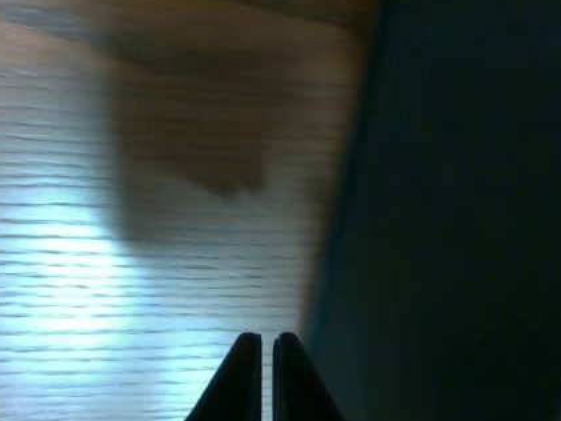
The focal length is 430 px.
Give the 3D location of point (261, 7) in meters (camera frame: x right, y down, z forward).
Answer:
(-0.005, -0.051, 0.107)

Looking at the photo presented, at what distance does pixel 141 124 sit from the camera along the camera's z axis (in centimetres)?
10.9

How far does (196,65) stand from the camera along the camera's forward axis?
108 mm

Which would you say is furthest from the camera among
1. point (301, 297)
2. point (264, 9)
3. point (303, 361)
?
point (301, 297)

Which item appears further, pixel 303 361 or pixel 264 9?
pixel 264 9

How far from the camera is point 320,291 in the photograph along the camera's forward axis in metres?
0.139

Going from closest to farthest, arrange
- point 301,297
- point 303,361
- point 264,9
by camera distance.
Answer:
point 303,361, point 264,9, point 301,297

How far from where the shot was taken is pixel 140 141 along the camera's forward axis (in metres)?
0.111

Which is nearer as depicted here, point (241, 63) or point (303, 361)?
point (303, 361)

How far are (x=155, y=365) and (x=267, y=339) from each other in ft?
0.118

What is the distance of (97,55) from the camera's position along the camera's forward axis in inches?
4.00

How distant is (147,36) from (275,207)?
56 mm

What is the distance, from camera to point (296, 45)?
11.2 cm

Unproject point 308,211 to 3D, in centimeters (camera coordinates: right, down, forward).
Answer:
(0.8, 0.0, 12.9)

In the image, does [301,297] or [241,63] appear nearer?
[241,63]

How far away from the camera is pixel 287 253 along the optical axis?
0.132 m

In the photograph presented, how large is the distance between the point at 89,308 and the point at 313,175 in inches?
2.95

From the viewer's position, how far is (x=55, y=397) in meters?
0.129

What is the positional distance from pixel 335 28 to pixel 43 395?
0.135m

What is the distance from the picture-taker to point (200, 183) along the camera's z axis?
0.118m

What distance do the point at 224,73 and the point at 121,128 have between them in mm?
30

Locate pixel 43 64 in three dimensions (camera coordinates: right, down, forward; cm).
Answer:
(-5.6, -3.5, 9.9)

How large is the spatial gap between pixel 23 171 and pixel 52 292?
0.035 metres
